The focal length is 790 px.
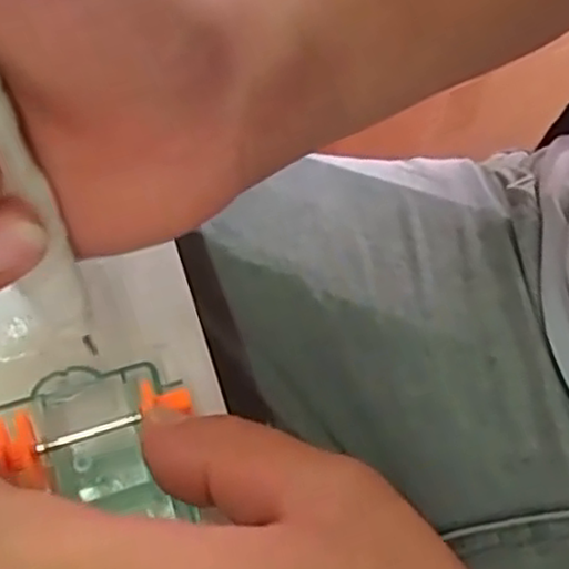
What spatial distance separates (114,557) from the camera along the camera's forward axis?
0.147 m

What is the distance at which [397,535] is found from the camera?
0.558 feet

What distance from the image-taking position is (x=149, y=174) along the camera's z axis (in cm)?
17.9

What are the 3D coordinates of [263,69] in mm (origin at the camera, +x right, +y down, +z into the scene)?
(-5, -50, 179)

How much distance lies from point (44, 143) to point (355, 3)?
91 mm

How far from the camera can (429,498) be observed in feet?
1.183

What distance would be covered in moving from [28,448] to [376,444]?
0.197 meters

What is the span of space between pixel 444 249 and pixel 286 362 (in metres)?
0.096

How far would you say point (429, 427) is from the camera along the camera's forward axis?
1.209ft

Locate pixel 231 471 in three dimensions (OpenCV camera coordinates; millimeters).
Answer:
(-12, 43, 189)

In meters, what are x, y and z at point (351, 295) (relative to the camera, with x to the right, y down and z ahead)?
(0.032, 0.004, 0.377)

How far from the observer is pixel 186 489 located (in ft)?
0.652

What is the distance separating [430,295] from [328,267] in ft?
0.165

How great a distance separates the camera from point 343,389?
15.27 inches

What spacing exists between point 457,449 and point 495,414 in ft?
0.078

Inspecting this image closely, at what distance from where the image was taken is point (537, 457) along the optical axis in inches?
13.21

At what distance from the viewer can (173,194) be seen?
7.32 inches

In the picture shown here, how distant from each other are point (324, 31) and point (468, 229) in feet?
0.710
